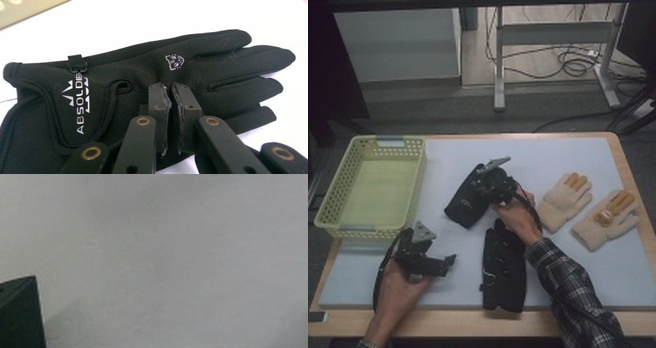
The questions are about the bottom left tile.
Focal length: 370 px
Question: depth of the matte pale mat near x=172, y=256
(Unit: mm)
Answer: Approx. 112 millimetres

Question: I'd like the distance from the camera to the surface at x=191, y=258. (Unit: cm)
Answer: Approx. 11.2 centimetres

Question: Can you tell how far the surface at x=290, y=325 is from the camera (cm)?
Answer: Approx. 9.9 centimetres

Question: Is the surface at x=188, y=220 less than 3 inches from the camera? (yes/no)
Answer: No

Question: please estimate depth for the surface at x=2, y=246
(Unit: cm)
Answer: Approx. 11.6 centimetres

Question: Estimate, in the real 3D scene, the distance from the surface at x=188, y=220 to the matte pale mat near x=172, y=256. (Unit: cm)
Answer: Approx. 1.4 centimetres

